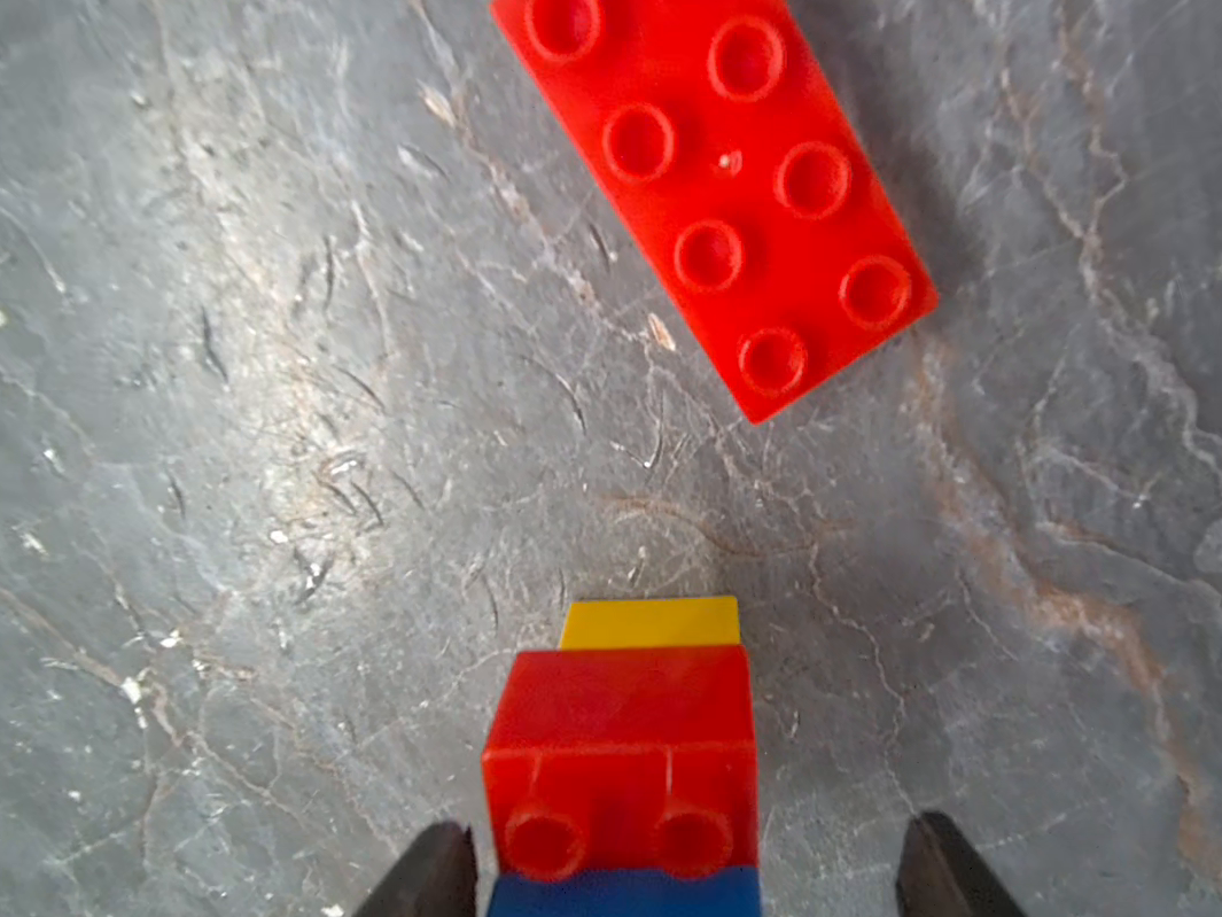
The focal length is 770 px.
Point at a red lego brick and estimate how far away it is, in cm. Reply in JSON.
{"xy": [650, 25], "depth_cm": 9.6}
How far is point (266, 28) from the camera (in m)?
0.115
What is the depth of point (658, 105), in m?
0.100
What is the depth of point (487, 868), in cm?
16.6
